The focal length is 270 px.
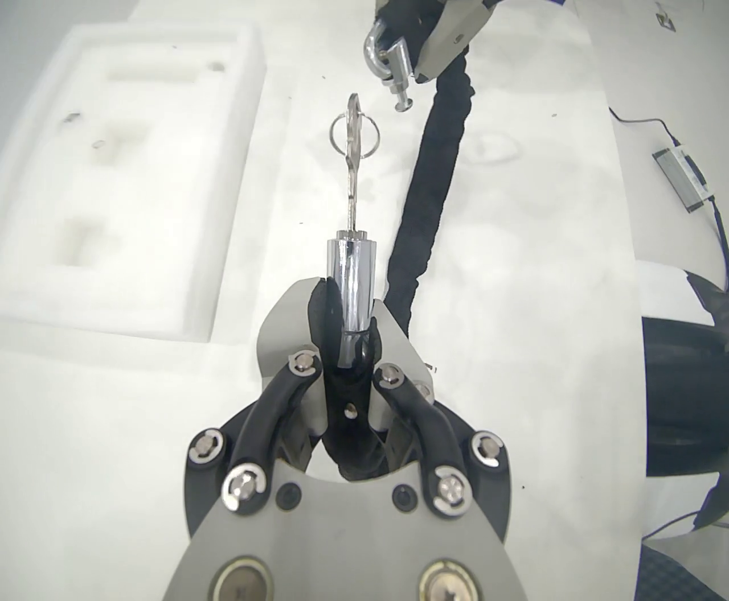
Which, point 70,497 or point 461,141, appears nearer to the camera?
point 70,497

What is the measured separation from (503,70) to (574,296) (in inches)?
10.75

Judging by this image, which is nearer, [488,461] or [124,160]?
[488,461]

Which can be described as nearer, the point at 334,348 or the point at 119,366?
the point at 334,348

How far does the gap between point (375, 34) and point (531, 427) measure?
0.291 metres

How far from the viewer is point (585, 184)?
0.272m

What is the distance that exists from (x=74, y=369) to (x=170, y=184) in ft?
0.558

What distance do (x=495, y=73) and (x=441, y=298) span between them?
0.284 m

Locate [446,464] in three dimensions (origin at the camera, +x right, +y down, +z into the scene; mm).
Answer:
(23, 38, 63)

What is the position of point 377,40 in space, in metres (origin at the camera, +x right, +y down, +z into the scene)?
(0.015, -0.136, 0.133)

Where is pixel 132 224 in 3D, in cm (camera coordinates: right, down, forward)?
(-16.7, -6.3, 20.3)

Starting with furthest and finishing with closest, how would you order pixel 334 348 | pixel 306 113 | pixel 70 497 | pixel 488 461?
1. pixel 306 113
2. pixel 70 497
3. pixel 334 348
4. pixel 488 461

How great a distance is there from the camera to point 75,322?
17.9 centimetres

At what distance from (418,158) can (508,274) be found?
14.2 centimetres

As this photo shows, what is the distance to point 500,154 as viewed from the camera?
27.4 centimetres

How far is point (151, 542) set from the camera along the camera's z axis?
0.188 m

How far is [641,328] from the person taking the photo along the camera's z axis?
242mm

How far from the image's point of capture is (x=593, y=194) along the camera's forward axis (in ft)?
0.886

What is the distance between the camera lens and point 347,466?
0.117 m

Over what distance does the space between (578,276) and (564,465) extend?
0.554ft

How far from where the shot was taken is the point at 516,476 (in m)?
0.211

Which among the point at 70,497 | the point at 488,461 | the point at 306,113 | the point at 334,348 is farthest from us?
the point at 306,113

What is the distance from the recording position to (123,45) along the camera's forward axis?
239mm
